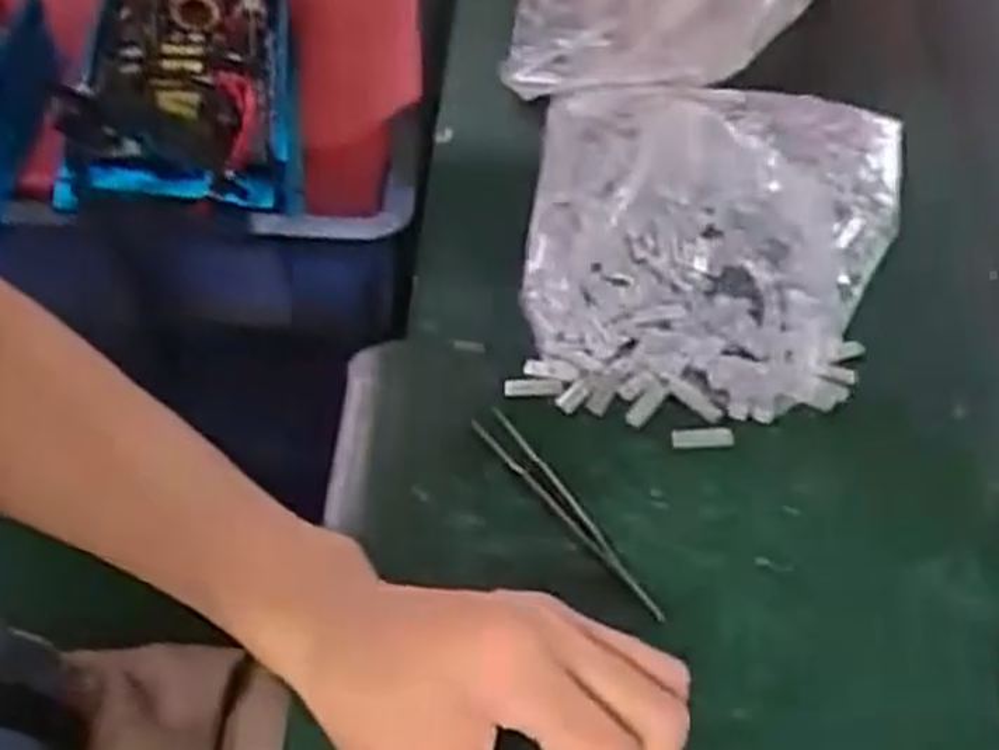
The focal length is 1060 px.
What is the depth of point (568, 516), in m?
0.433
